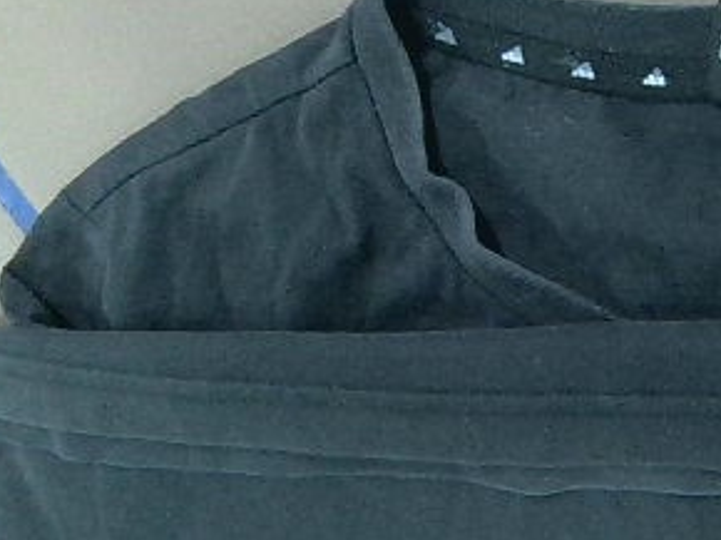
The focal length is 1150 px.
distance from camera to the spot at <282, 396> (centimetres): 33.8
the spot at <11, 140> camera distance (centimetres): 40.8
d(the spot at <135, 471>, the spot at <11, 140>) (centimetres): 11.9
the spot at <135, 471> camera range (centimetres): 38.3
